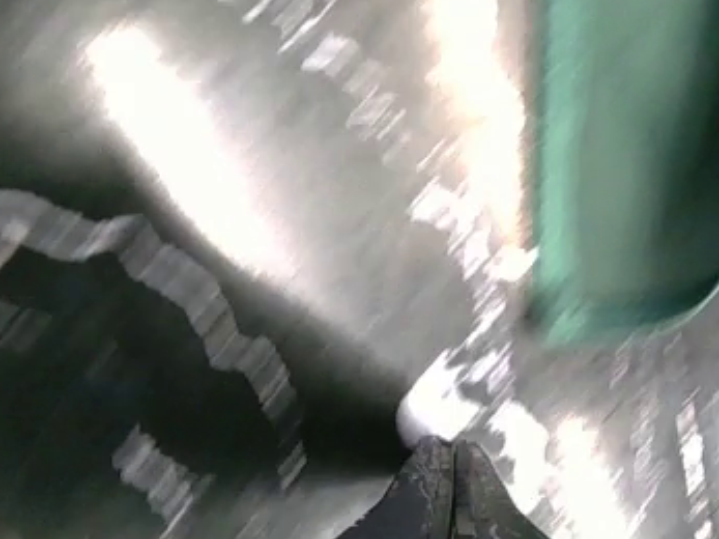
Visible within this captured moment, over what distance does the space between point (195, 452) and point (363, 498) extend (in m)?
0.035

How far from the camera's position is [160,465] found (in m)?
0.129

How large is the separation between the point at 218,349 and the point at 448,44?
60 millimetres

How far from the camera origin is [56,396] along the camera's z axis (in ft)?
0.396

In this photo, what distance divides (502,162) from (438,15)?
1.05 inches

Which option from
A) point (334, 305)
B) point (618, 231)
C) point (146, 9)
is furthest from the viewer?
point (618, 231)

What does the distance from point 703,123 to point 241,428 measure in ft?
0.347

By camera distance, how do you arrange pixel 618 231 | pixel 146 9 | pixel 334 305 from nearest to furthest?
pixel 146 9 → pixel 334 305 → pixel 618 231

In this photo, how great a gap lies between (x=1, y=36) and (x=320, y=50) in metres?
0.041

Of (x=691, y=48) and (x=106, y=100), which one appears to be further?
(x=691, y=48)

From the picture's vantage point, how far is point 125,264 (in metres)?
0.120

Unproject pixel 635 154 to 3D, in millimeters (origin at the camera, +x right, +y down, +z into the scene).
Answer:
(53, -22, 152)

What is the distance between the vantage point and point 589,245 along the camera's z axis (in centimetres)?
15.2

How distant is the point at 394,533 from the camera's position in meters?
0.096

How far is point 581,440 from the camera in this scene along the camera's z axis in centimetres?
16.5

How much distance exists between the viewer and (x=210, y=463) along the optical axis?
0.133 metres

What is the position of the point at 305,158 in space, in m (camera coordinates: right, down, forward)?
(-0.008, -0.016, 0.127)

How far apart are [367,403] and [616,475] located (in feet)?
0.223

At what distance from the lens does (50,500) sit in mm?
124

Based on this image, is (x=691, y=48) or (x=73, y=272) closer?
(x=73, y=272)

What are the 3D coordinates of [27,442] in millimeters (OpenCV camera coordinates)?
(-47, 25, 121)

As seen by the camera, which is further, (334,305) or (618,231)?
(618,231)

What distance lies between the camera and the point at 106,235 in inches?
4.65
